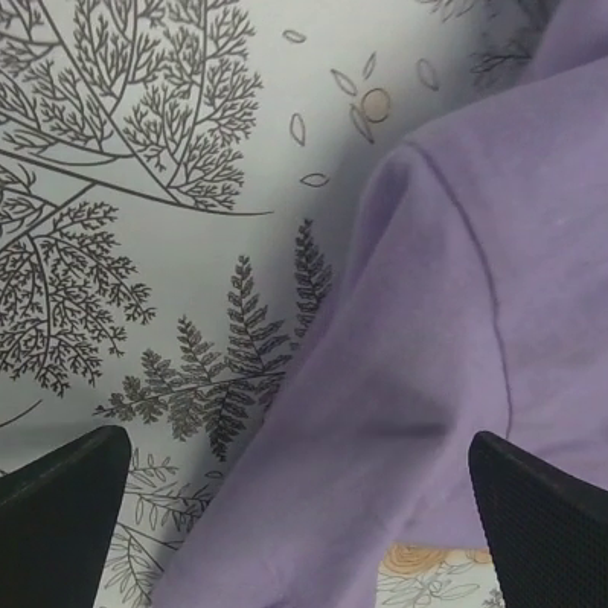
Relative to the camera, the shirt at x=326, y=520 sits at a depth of 17 centimeters.
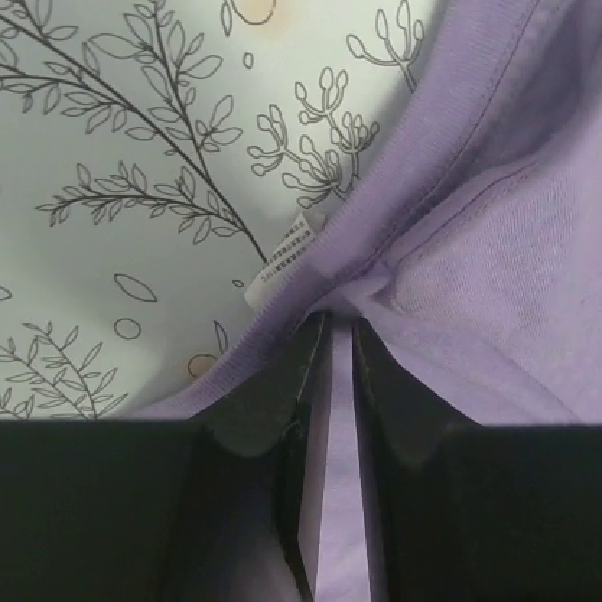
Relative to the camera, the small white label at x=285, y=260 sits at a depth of 14 centimeters.
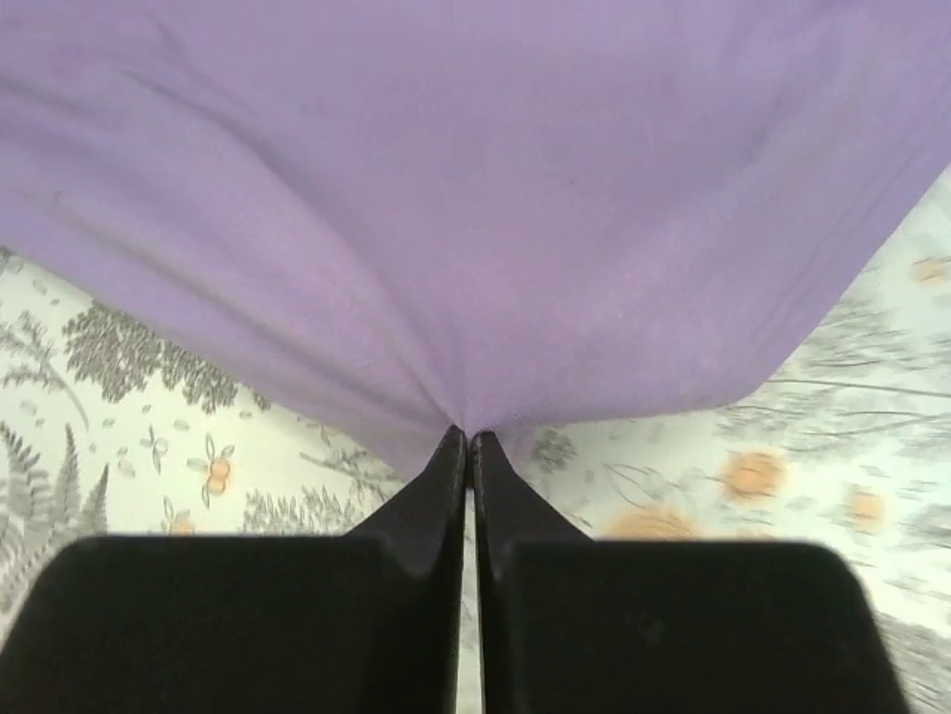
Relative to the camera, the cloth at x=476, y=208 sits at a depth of 24 centimeters.
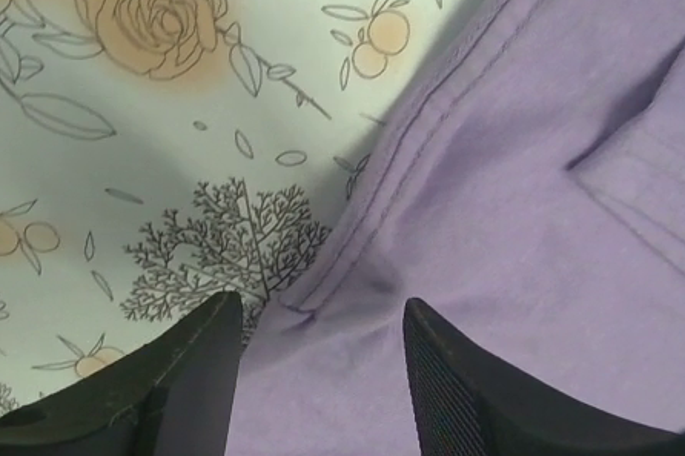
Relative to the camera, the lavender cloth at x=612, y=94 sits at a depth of 15 centimeters.
